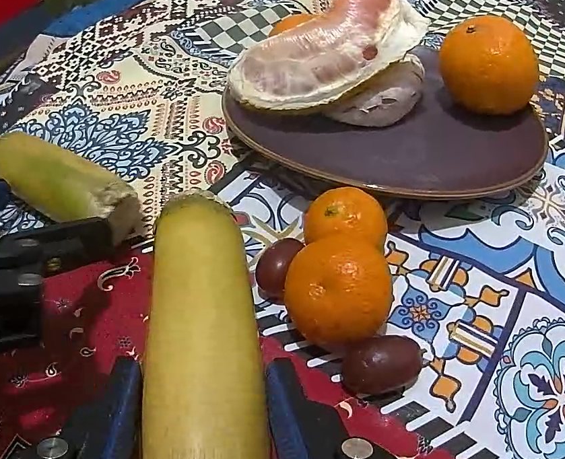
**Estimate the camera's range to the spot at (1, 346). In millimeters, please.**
Depth: 86 millimeters.

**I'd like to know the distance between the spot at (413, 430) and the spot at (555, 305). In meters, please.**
Looks like 0.080 meters.

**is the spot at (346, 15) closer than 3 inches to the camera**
no

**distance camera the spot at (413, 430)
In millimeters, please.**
It's about 116 millimeters away.

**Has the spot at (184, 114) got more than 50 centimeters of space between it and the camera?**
no

